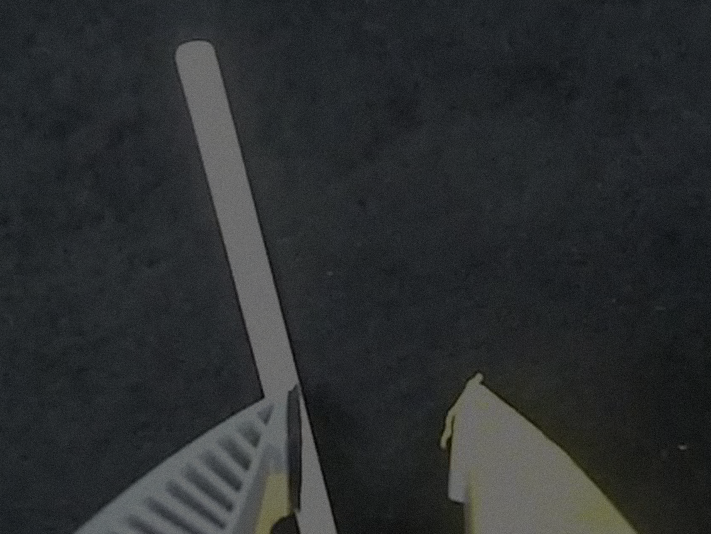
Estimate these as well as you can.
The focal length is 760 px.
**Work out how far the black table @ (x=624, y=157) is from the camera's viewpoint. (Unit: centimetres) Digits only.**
12.9

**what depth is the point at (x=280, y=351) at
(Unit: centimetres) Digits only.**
13.0

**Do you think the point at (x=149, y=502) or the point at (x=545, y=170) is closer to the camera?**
point at (x=149, y=502)

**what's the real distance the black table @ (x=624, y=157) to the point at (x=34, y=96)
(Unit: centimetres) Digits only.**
9.7

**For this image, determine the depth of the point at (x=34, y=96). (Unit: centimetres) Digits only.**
12.6

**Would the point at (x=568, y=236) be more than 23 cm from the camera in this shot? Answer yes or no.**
no

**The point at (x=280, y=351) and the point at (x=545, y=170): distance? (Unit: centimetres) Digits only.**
5.3

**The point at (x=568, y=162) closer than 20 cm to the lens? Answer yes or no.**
yes

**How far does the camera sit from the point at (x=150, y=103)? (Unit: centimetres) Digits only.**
12.7

